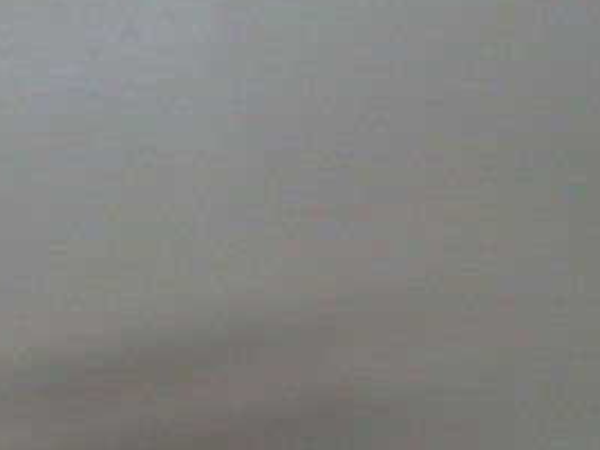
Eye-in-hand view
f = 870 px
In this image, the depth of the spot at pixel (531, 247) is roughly 59.2 cm.
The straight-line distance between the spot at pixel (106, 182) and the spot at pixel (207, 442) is 18.5 cm.
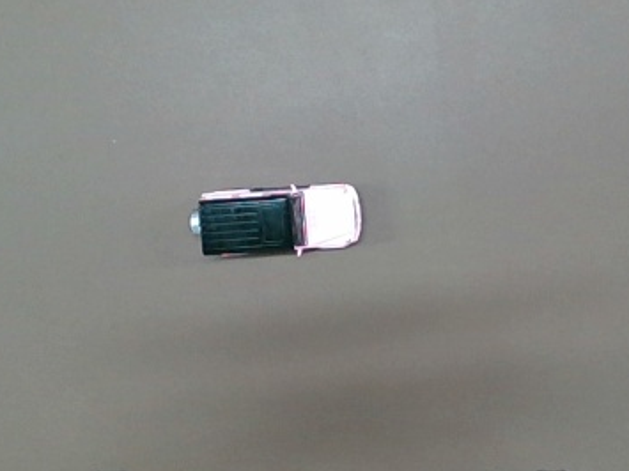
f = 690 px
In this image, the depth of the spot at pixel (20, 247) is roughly 58.1 cm.
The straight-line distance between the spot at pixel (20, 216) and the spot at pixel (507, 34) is 41.8 cm.
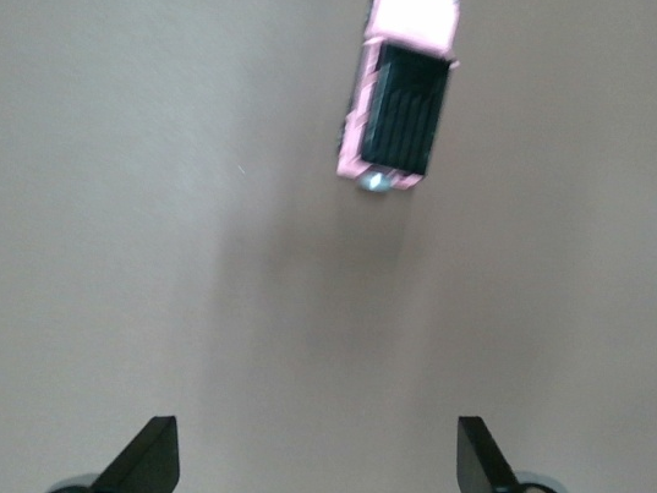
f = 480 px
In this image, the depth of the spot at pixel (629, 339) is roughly 34.3 cm.
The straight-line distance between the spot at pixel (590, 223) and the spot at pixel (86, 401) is 35.3 cm.
